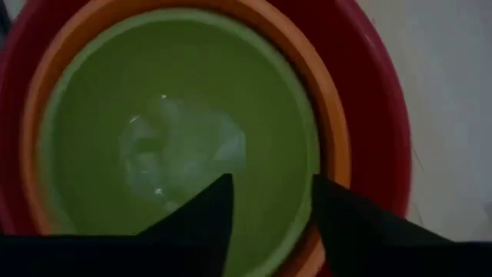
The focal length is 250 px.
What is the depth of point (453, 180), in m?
0.205
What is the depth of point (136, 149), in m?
0.188
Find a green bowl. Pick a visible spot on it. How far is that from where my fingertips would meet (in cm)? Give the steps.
Where the fingertips would meet: at (272, 182), depth ≈ 10.9 cm
Green bowl: at (178, 108), depth ≈ 19.1 cm
Forward = object depth - fingertip depth = 19.1 - 10.9 = 8.2 cm
Right of the fingertips ≈ -6.3 cm
Down from the fingertips ≈ -4.2 cm
Distance = √(forward² + right² + down²) = √(8.2² + (-6.3)² + (-4.2)²) = 11.2 cm
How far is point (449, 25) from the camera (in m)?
0.196
